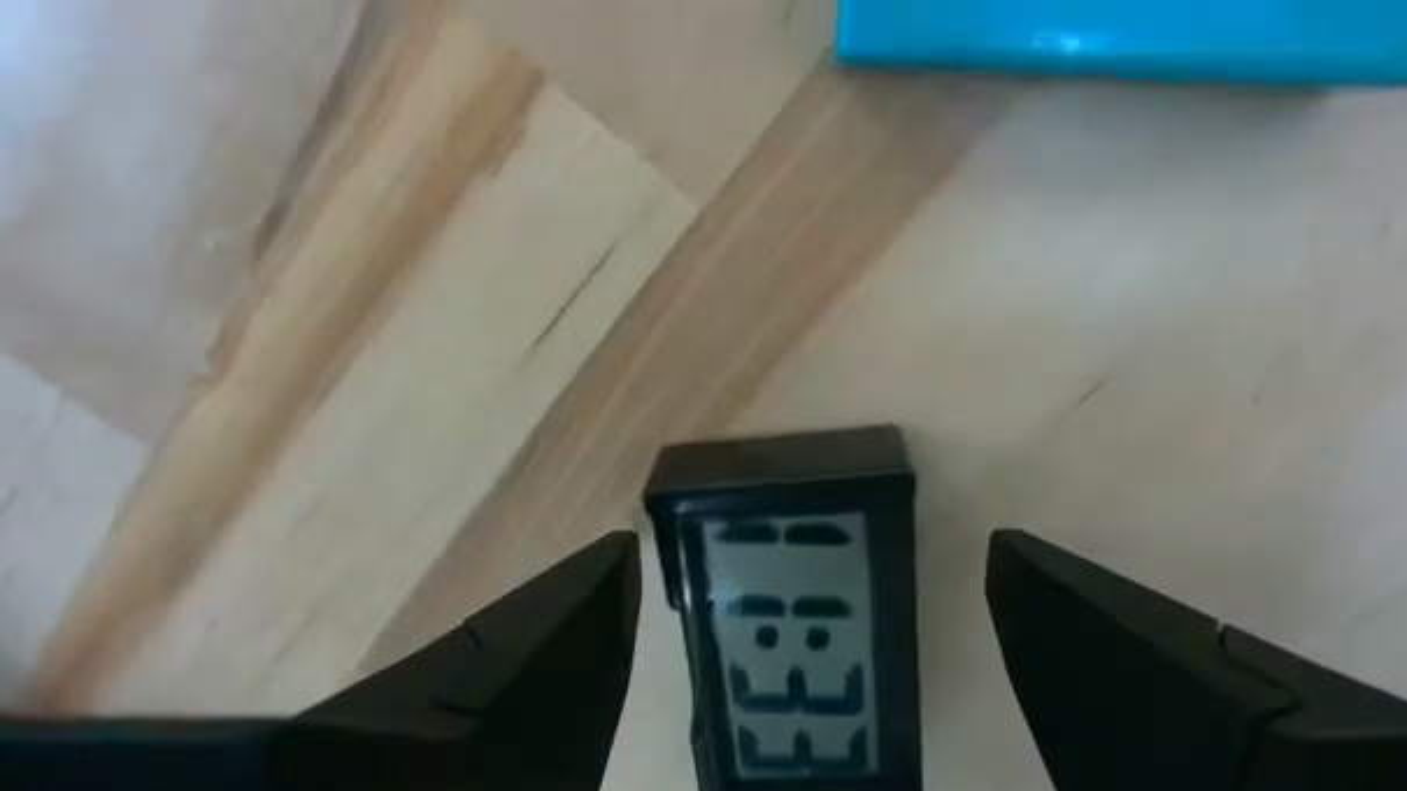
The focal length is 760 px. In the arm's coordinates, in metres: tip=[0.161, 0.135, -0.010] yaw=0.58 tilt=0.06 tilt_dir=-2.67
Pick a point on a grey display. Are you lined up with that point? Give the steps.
Grey display: at (803, 636)
Spot straight below the gripper: (820, 557)
Offset right in the image: about -0.002 m
Offset up in the image: about -0.001 m
Image right, in the arm's axes = (cos(yaw), sin(yaw)) = (cos(0.58), sin(0.58)) = (0.836, 0.548)
Image up, in the arm's axes = (-sin(yaw), cos(yaw)) = (-0.548, 0.836)
Move = offset right * image right + offset up * image up = -0.002 * (0.836, 0.548) + (-0.001) * (-0.548, 0.836) = (-0.001, -0.002) m
Target = tip + move = (0.161, 0.135) + (-0.001, -0.002) = (0.160, 0.133) m
Distance to move = sqrt((-0.001)^2 + (-0.002)^2) = 0.002 m
Lined up (within 0.02 m)? 0.002 < 0.02, so yes
